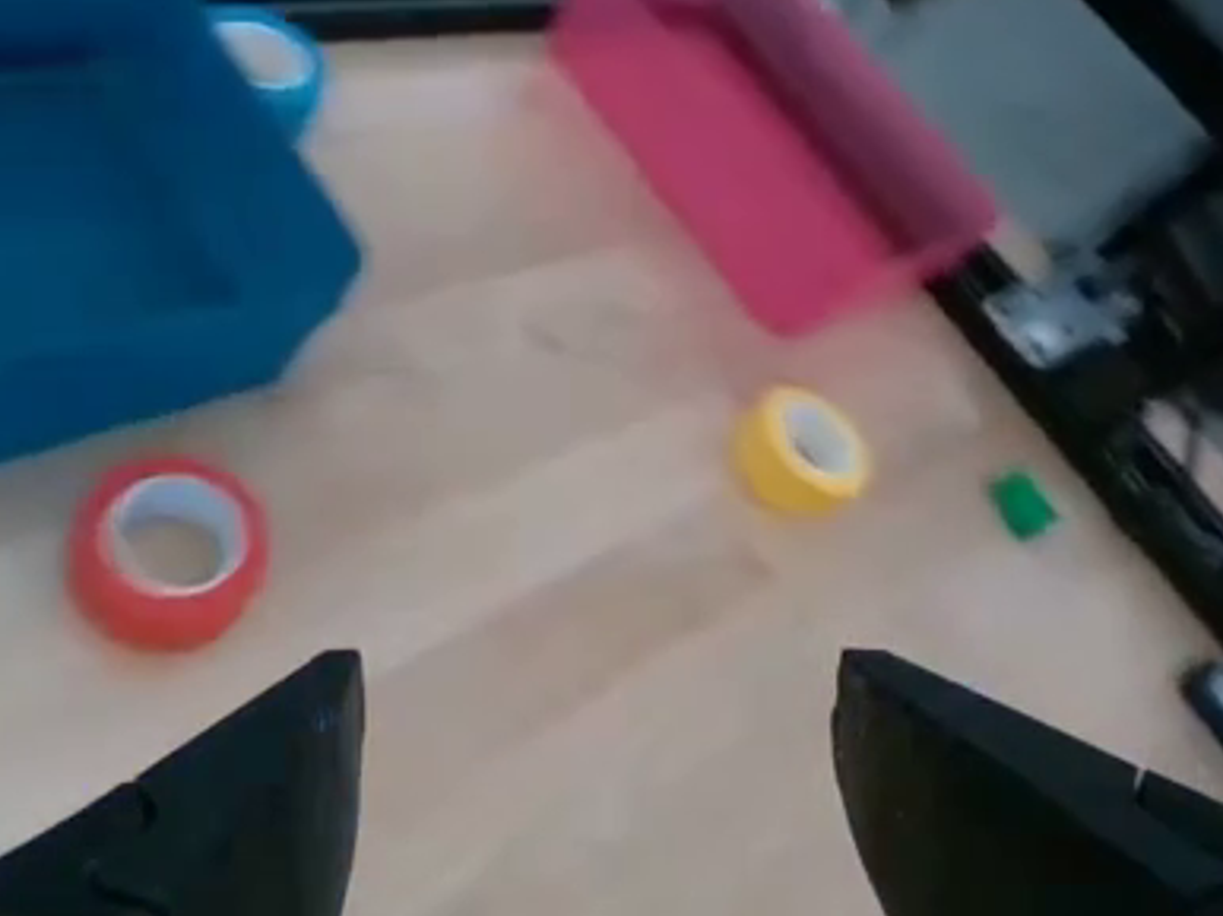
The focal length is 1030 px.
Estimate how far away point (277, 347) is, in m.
0.369
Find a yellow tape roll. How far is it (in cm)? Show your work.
Position in the image: (800, 454)
Edges: (801, 391), (801, 511)
Size in the image = 511 − 391 = 120 px
Actual size ≈ 6.1 cm
Depth = focal length × actual size ÷ size in the image = 1030 × 6.1 ÷ 120 = 52.4 cm
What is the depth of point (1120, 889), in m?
0.064
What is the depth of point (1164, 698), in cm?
55.4
